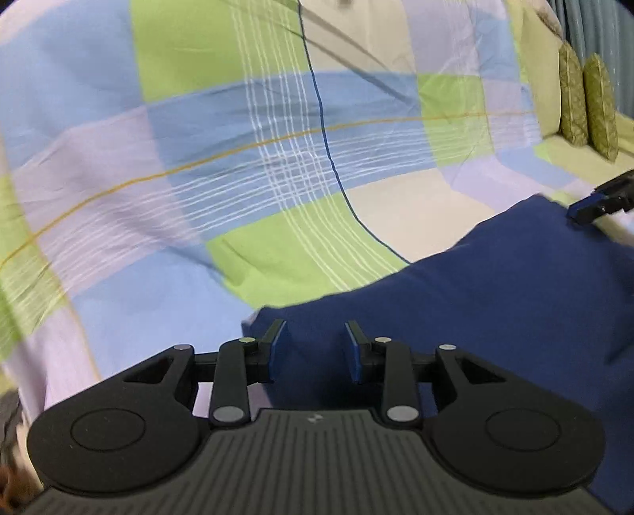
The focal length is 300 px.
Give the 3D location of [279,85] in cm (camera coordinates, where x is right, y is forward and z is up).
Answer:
(-3.9, 26.2, 17.4)

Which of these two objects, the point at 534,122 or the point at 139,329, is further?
the point at 534,122

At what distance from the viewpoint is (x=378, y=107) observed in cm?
33.1

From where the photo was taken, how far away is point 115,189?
0.21m

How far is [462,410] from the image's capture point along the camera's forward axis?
56mm

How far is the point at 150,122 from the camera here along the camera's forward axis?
0.693ft

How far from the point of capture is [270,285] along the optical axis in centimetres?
27.1

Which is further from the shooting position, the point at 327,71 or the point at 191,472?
the point at 327,71

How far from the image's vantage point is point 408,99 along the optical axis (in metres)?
0.35

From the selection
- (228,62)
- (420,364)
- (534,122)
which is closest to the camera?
(420,364)

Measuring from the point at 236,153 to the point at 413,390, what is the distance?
0.26m

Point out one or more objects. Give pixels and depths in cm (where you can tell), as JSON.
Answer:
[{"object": "checked bed sheet", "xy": [222, 166], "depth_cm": 26.3}, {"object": "grey-blue curtain", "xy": [586, 20]}, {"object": "dark blue cloth", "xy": [495, 300]}]

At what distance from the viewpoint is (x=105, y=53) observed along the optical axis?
161mm

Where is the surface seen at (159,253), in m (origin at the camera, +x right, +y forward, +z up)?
(-0.146, 0.247, 0.005)

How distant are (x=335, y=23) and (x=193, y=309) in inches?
13.27

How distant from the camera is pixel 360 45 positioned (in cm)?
28.6

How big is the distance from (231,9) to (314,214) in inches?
9.28

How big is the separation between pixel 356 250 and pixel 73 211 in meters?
0.28
